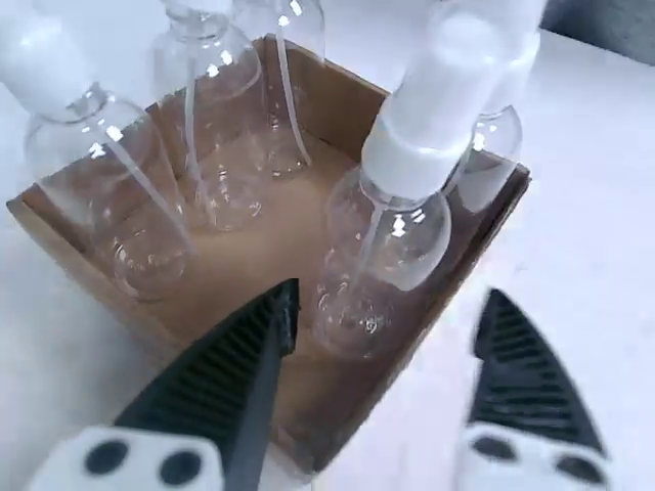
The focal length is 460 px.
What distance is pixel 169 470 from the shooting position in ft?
0.233

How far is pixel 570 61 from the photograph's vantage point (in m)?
0.362

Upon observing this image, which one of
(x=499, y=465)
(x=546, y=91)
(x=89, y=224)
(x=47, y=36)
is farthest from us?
(x=546, y=91)

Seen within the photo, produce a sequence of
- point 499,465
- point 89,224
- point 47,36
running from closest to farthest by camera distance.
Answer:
1. point 499,465
2. point 47,36
3. point 89,224

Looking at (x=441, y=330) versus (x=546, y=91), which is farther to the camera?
(x=546, y=91)

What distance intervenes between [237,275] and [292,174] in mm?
73

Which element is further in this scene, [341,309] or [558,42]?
[558,42]

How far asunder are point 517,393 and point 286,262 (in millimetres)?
162

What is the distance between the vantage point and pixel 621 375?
0.220m

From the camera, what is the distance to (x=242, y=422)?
0.088m

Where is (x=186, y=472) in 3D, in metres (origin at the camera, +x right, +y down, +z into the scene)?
(-0.023, 0.035, 0.072)

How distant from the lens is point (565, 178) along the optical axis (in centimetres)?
29.1

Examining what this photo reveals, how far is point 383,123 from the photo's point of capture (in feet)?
0.365

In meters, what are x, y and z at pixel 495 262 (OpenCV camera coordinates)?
(0.086, 0.009, 0.249)

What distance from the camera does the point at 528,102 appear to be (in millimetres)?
329

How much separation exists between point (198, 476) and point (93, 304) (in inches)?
6.78

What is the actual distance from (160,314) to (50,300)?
5.1cm

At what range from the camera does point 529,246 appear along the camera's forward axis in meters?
0.257

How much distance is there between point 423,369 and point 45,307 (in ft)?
0.577

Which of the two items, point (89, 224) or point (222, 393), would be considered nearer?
point (222, 393)

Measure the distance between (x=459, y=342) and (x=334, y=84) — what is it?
5.71 inches

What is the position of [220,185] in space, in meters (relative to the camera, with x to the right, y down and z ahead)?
(-0.061, -0.032, 0.243)

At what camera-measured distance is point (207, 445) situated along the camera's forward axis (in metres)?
0.075
